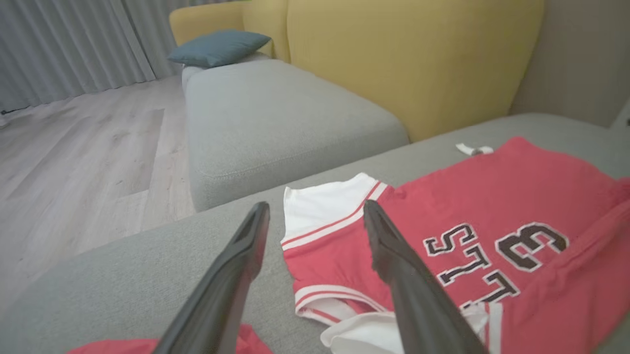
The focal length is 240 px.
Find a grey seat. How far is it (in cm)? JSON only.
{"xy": [112, 295], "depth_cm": 25.5}
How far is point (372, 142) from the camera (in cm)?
59.4
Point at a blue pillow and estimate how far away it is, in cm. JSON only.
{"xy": [219, 48], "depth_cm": 134.0}
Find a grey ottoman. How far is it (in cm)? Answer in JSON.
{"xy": [281, 126], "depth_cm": 59.1}
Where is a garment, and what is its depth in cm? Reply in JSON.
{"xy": [490, 218], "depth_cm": 27.5}
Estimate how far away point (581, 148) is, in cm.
39.6
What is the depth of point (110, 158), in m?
1.321
